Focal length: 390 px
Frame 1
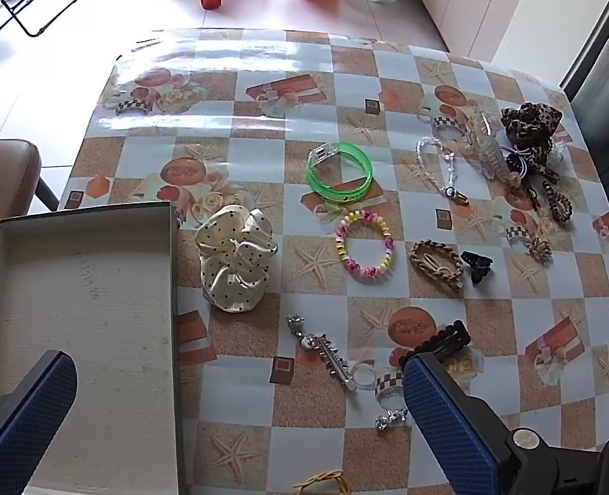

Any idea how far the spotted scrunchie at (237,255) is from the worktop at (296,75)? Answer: about 0.290 meters
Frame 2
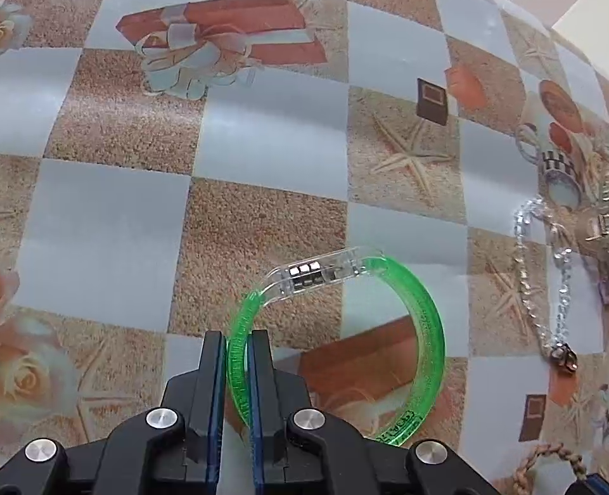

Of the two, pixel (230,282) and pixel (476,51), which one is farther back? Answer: pixel (476,51)
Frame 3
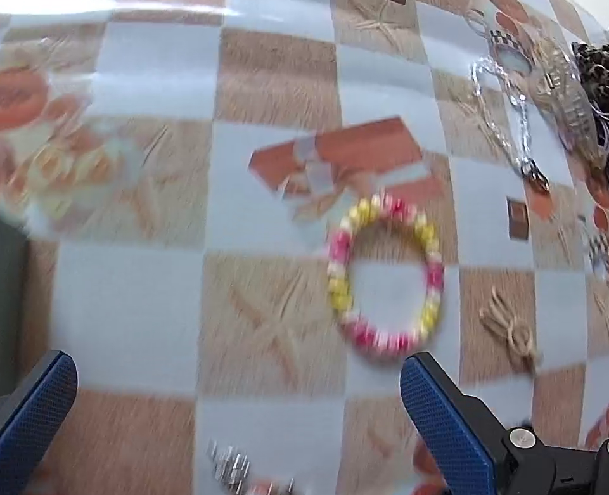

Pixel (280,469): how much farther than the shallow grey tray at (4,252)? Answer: about 0.037 meters
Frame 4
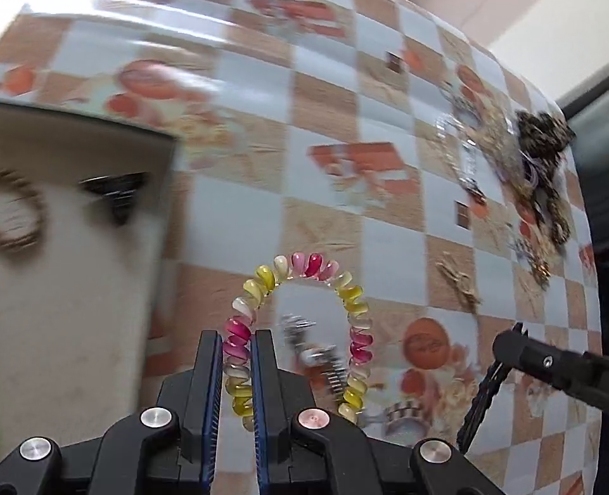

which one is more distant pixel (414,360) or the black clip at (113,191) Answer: pixel (414,360)
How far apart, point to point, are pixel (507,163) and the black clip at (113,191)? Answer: about 0.420 meters
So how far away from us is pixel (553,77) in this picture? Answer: about 0.629 meters
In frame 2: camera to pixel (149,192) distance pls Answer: about 0.144 meters
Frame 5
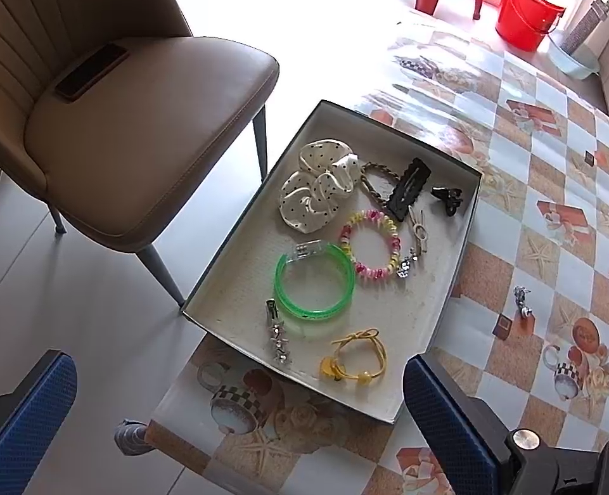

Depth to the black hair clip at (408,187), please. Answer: about 0.421 meters
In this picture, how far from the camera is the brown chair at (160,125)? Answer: about 0.598 meters
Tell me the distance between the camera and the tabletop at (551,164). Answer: about 0.480 meters
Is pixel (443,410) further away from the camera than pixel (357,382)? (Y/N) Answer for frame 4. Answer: Y
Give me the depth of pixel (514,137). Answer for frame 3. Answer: about 0.235 meters
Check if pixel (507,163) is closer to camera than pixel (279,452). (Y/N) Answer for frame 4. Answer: N
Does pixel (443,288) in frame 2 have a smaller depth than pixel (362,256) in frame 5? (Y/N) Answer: Y
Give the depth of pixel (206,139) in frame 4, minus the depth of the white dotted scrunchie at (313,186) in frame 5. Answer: -0.113 meters
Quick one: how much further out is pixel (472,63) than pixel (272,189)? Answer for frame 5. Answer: about 0.145 meters
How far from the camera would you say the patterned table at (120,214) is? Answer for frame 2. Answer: about 0.139 meters
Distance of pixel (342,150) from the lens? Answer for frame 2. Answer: about 0.172 meters
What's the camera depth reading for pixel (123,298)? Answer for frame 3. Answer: about 0.151 meters
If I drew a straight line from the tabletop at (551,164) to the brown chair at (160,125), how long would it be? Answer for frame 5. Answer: about 0.620 meters
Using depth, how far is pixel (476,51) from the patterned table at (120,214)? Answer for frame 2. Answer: about 0.233 meters
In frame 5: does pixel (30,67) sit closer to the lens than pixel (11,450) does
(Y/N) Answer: N
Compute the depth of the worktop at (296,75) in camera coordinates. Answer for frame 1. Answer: about 0.500 meters
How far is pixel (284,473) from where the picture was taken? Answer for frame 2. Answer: about 0.070 meters
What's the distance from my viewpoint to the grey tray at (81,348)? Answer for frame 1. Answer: about 0.323 meters
